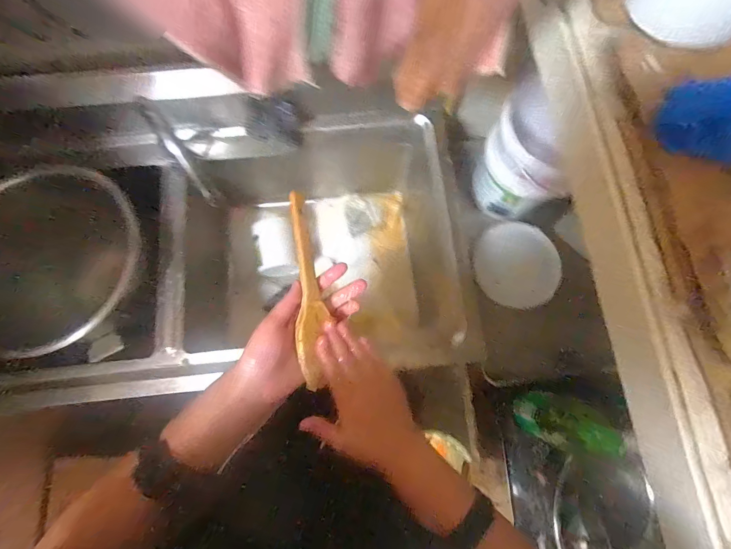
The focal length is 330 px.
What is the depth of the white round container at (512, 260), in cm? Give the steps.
Edge pixels: (472, 265), (562, 265)
True size parallel to the image plane ≈ 21.6 cm
Size in the image = 562 - 472 = 90 px
Depth = focal length × true size / size in the image = 330 × 21.6 / 90 = 79.2 cm
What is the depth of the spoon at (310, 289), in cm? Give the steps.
Edge pixels: (304, 199), (312, 390)
True size parallel to the image plane ≈ 20.4 cm
Size in the image = √((312 - 304)² + (390 - 199)²) = 191 px
Depth = focal length × true size / size in the image = 330 × 20.4 / 191 = 35.2 cm
